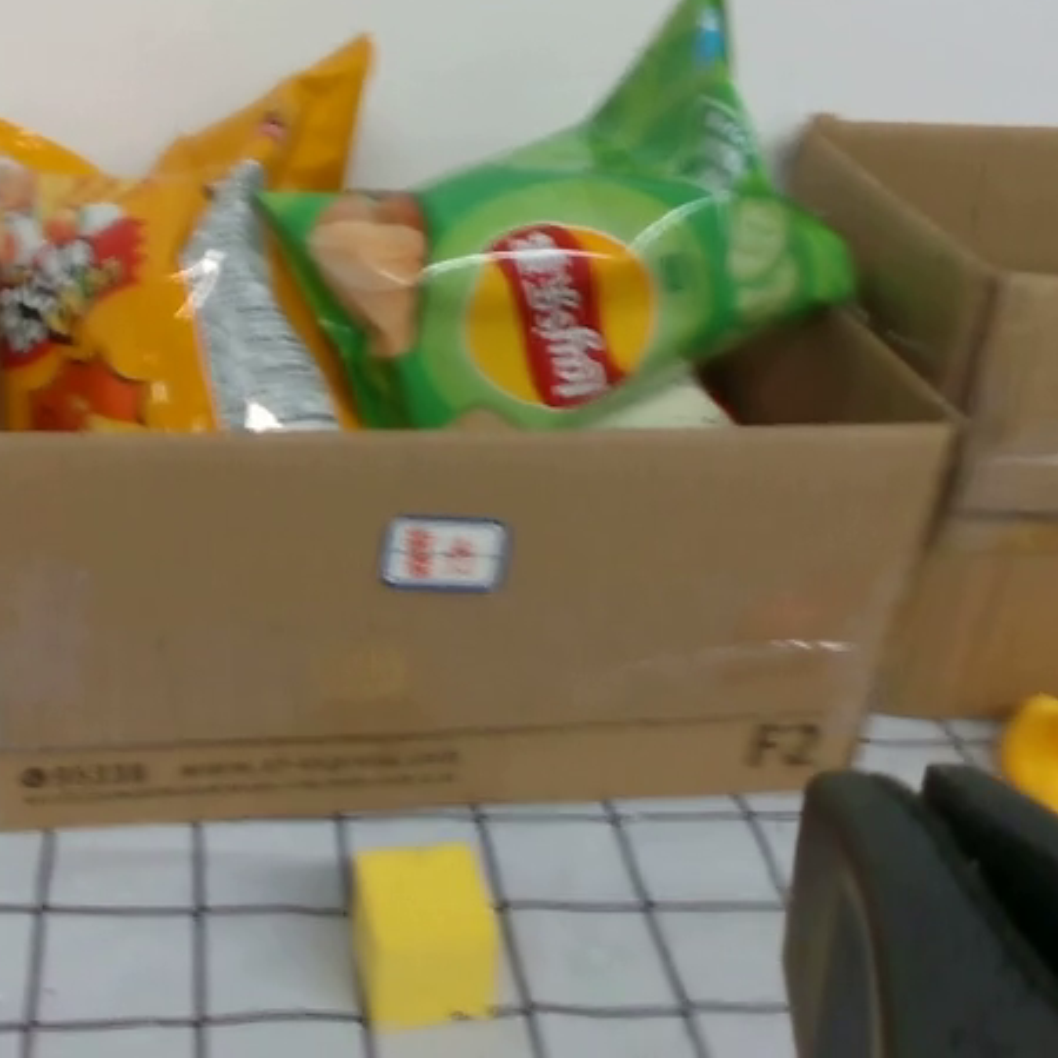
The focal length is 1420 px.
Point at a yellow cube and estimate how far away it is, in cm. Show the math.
Pixel: (422, 906)
Endpoints: (353, 942), (496, 930)
Size in pixels = sqrt((496 - 353)**2 + (942 - 930)**2) = 144 px
True size ~ 4.3 cm
Distance from the camera = focal length * true size / size in pixels = 1420 * 4.3 / 144 = 42.4 cm
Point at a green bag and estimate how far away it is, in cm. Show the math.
Pixel: (537, 288)
Endpoints: (342, 356), (757, 143)
Size in pixels = sqrt((757 - 342)**2 + (356 - 143)**2) = 466 px
True size ~ 15.2 cm
Distance from the camera = focal length * true size / size in pixels = 1420 * 15.2 / 466 = 46.3 cm
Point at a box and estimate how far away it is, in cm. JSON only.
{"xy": [370, 621], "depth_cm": 43.4}
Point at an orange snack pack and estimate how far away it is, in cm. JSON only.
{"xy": [151, 306], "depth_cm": 44.8}
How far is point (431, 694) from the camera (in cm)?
45.5
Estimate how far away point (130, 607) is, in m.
0.42
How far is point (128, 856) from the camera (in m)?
0.46
